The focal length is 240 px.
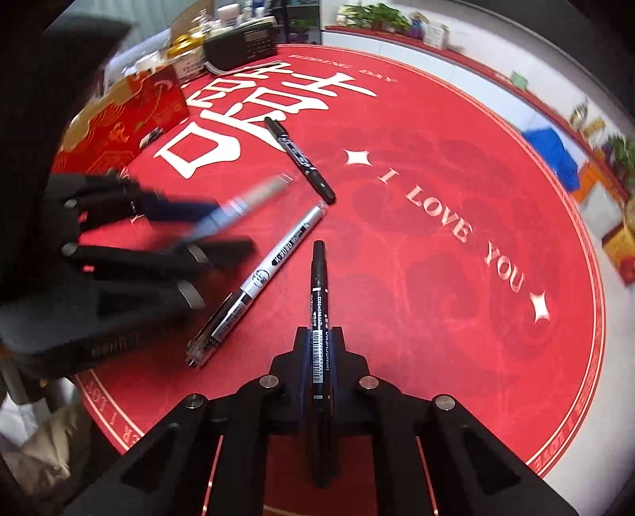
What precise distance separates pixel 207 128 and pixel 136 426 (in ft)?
0.99

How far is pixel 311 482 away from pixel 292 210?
17.2 centimetres

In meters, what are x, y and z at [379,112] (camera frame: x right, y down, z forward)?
(0.067, -0.181, 0.230)

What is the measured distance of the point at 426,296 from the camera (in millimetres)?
138

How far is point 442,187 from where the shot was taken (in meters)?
0.18

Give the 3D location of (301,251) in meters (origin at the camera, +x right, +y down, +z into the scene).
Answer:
(-0.011, -0.013, 0.153)

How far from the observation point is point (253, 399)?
65mm

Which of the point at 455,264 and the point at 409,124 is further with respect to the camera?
the point at 409,124

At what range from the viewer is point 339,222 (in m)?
0.16

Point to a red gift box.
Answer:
[127,115]

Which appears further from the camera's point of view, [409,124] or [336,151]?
[409,124]

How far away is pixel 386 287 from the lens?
0.463 ft

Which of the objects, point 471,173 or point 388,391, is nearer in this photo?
point 388,391

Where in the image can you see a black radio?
[242,48]

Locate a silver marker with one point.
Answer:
(270,274)

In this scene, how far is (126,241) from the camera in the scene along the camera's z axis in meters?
0.17

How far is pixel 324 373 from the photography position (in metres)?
0.10

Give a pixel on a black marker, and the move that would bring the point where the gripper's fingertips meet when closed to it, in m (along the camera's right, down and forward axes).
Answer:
(318, 302), offset (-0.002, -0.020, -0.001)

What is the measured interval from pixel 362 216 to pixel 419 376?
109 mm

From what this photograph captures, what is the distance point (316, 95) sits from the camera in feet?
0.83

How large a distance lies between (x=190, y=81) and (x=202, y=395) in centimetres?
56.4
